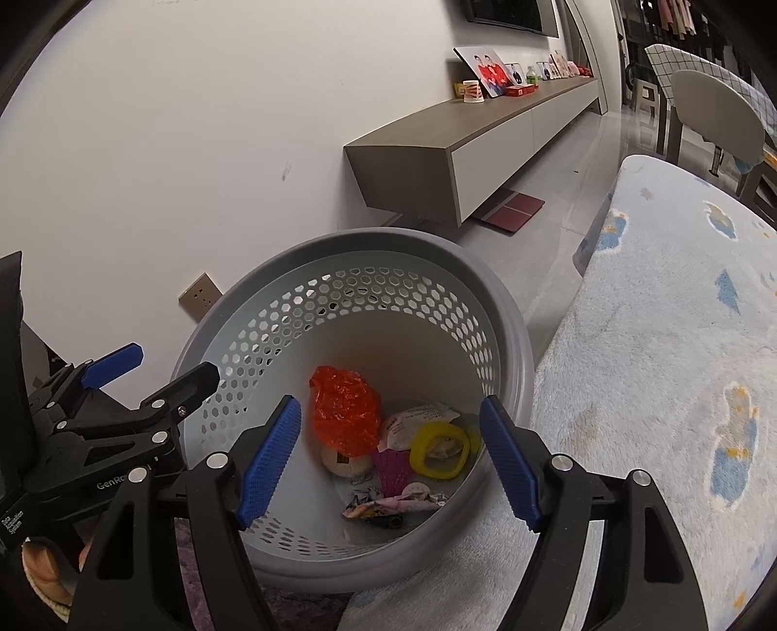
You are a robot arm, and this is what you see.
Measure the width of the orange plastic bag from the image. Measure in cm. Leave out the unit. 7.6
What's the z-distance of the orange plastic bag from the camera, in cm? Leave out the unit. 31.1
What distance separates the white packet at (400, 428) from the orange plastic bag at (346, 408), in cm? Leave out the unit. 7.7
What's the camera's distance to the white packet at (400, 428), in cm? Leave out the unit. 34.5
